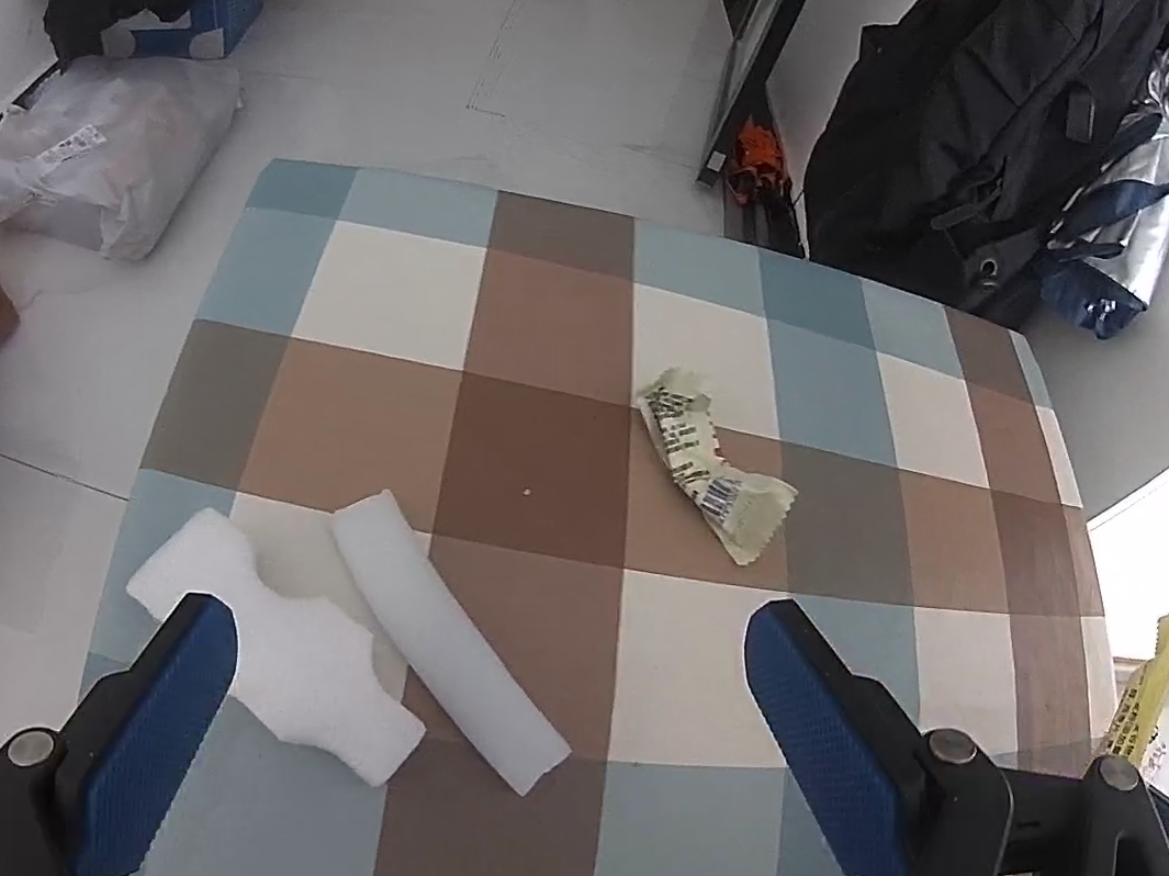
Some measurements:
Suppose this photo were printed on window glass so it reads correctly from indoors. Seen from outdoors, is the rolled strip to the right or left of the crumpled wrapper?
right
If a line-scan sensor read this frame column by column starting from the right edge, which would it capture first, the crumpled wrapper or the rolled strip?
the crumpled wrapper
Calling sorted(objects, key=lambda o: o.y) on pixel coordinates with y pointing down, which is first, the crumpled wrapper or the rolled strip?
the crumpled wrapper
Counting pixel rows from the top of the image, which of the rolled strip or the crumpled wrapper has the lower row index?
the crumpled wrapper
